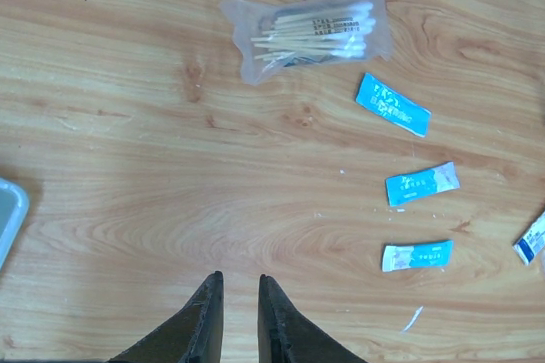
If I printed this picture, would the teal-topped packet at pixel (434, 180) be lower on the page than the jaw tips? no
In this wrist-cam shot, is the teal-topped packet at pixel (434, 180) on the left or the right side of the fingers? right
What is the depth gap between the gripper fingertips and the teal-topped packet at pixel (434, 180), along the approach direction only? ~19.7 cm
